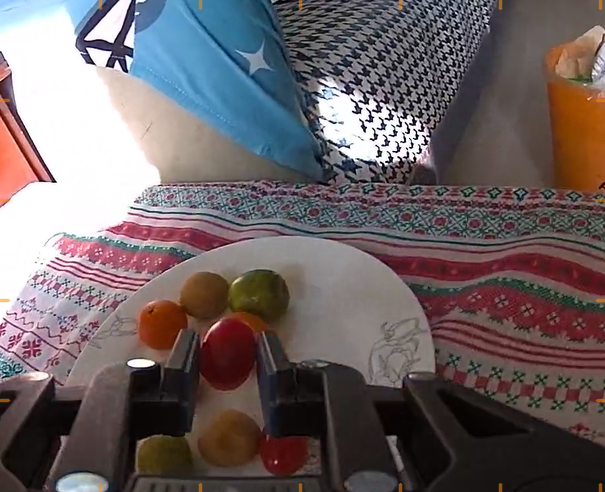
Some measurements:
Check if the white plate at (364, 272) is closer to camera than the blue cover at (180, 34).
yes
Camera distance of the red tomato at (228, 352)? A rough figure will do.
It's about 0.13 m away.
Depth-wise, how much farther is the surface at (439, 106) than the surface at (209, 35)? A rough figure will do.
Around 0.39 m deeper.
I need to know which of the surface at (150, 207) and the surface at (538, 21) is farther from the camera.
The surface at (538, 21) is the more distant one.
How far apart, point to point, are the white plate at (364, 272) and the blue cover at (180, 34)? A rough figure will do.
Roughly 0.20 m.
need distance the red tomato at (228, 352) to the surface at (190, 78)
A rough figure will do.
Estimated: 0.26 m.
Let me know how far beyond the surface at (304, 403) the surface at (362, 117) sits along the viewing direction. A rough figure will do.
About 0.36 m further away.
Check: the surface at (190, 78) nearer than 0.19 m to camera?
no
